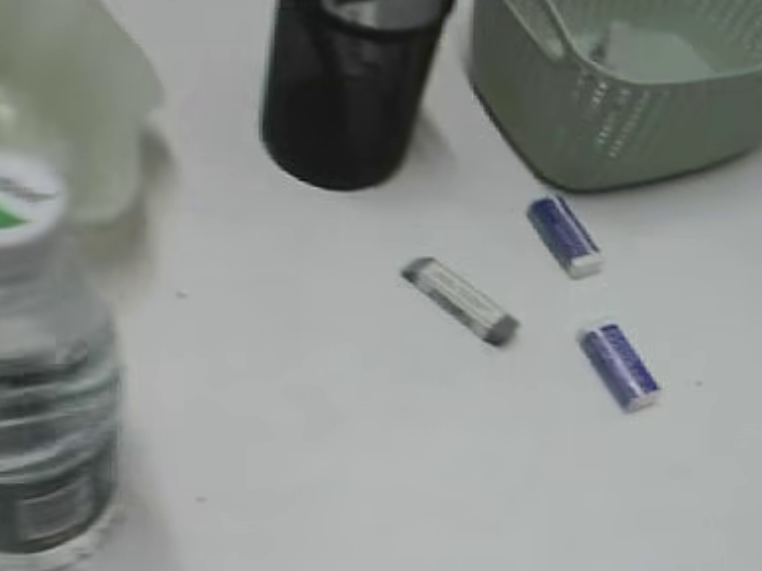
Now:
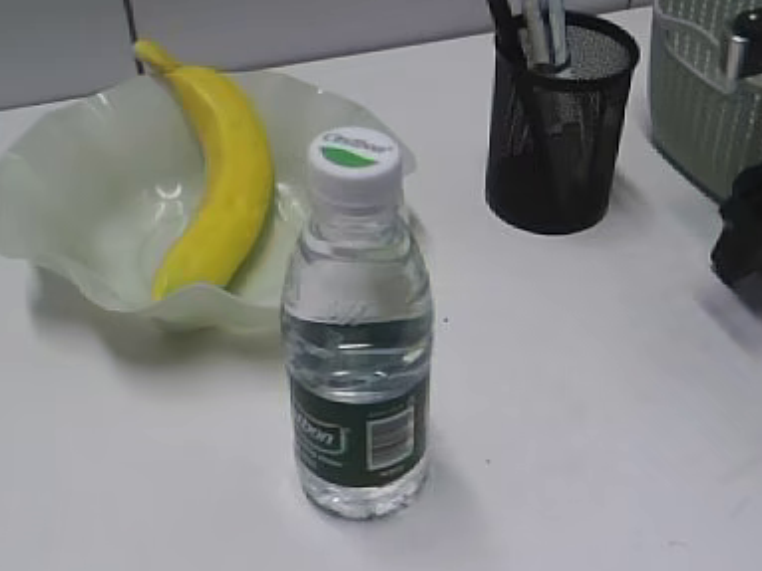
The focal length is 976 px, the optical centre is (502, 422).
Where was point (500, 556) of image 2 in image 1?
out of view
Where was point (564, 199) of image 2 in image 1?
[353, 152]
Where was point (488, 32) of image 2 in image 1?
out of view
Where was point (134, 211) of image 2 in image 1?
out of view
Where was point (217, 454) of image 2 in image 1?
out of view
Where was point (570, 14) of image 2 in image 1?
out of view
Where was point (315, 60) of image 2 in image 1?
out of view
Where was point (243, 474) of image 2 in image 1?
out of view
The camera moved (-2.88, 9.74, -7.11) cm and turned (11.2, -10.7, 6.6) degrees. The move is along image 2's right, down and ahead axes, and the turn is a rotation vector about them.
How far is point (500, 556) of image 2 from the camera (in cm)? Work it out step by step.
Same point in image 1: out of view, so can't triangulate
Depth: about 42.6 cm
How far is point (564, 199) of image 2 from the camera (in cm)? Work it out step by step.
Same point in image 1: (353, 152)
Lens distortion: small
Corrected for the turn = (353, 152) rotated by (-11.2, 10.7, -6.6) degrees = (521, 359)
Shift in y = 359 - 199 = 160 px
Pixels from centre = 359 - 422 = -63 px
Depth = (focal length * move down - pixels from centre * move ahead) / shift = (976 * 9.74 - (-63) * (-7.11)) / 160 = (9506.24 - 447.93) / 160 = 9058.31 / 160 = 56.6 cm
